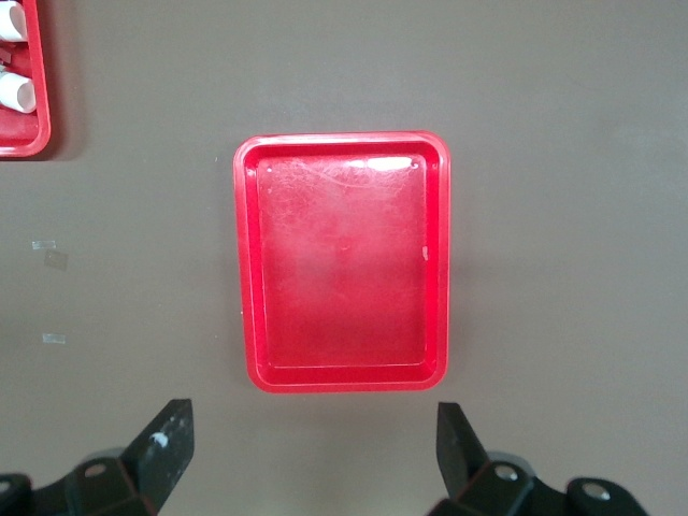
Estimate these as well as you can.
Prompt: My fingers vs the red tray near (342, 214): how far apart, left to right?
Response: 0.9 cm right

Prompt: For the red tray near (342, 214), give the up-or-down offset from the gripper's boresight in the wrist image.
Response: 7.4 cm up

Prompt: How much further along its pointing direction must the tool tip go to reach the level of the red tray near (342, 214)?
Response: 39.3 cm

